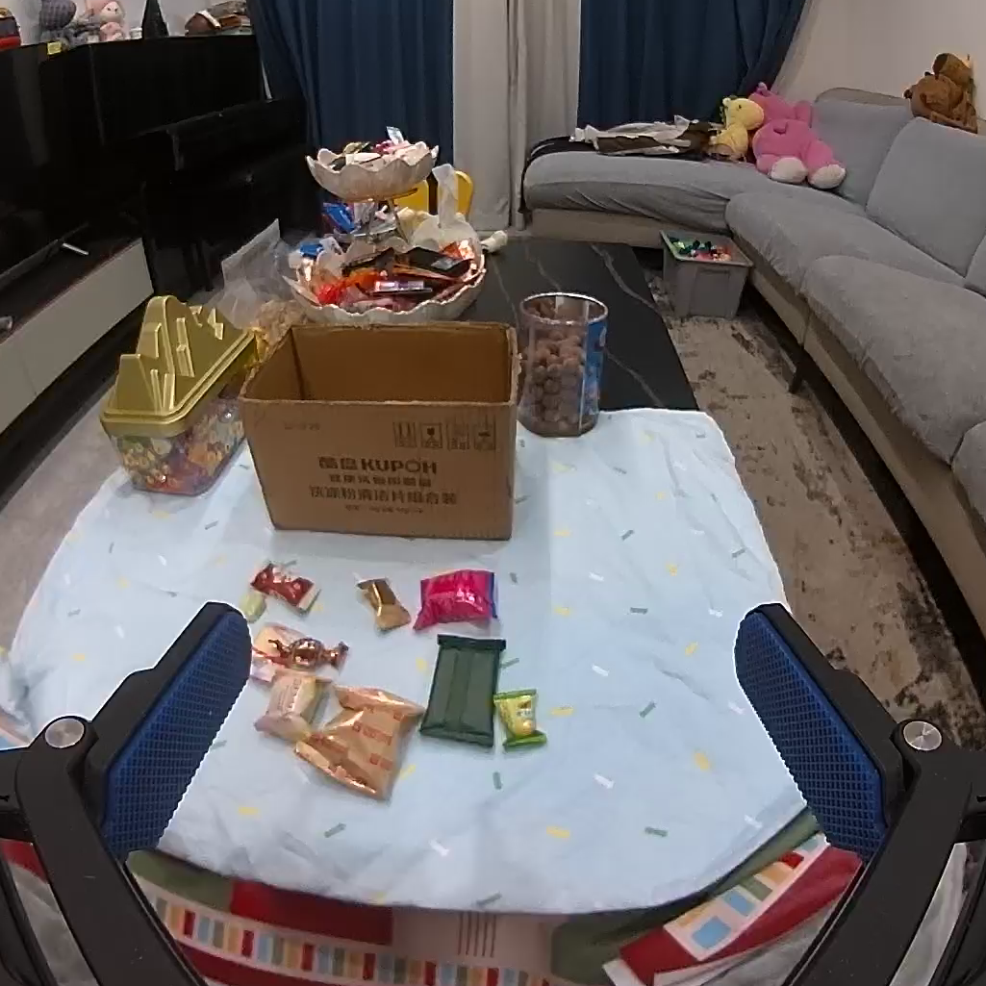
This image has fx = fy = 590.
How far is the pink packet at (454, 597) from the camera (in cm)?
46.6
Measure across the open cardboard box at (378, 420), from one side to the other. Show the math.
Real span ≈ 20.8 cm
Opposite edges: (375, 535), (382, 326)
Span in pixels = √((382 - 375)² + (535 - 326)²) = 209 px
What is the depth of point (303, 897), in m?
0.285
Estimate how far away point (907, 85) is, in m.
1.732
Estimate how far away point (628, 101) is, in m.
2.501
